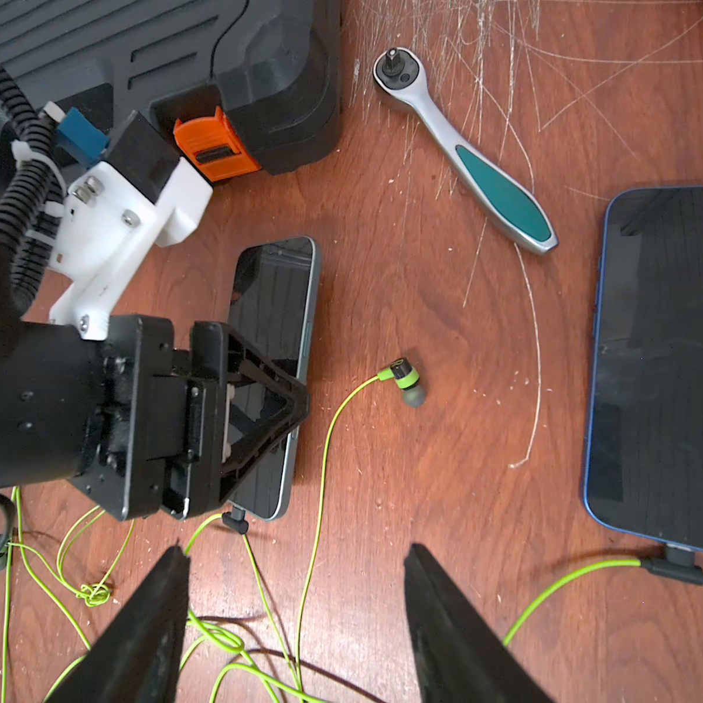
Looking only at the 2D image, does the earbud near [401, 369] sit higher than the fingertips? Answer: Yes.
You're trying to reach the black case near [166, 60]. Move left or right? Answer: The answer is left.
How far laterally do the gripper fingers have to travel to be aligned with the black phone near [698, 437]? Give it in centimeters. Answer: Approximately 16.7 cm to the right.
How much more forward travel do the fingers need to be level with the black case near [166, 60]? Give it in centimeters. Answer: 19.3 cm more.
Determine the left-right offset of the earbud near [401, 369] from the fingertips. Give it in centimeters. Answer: I'd say 5.3 cm to the right.
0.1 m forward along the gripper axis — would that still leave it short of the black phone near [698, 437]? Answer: no
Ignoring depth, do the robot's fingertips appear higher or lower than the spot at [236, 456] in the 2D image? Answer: The robot's fingertips are lower in the 2D image.
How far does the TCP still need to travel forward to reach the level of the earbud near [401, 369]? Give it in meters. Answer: 0.119 m from the fingertips.
